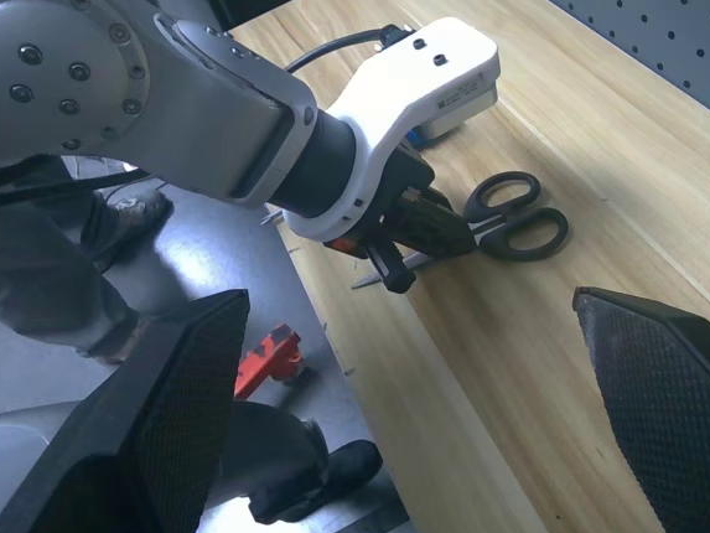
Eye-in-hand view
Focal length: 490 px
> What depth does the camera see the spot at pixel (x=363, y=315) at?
The spot at pixel (x=363, y=315) sits 304 mm from the camera.
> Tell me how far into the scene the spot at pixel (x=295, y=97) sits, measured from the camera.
The distance between the lens and the spot at pixel (x=295, y=97) is 191 mm.
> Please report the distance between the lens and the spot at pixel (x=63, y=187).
The depth of the spot at pixel (x=63, y=187) is 215 mm.
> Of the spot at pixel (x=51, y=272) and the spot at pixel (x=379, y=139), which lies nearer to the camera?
Of the spot at pixel (x=51, y=272) and the spot at pixel (x=379, y=139), the one in front from the camera's view is the spot at pixel (x=379, y=139).
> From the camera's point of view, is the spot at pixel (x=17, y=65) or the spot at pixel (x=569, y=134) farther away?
Of the spot at pixel (x=569, y=134) and the spot at pixel (x=17, y=65), the more remote from the camera is the spot at pixel (x=569, y=134).
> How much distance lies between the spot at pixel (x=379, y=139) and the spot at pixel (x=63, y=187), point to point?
The estimated distance from the spot at pixel (x=63, y=187) to the spot at pixel (x=379, y=139) is 141 mm.
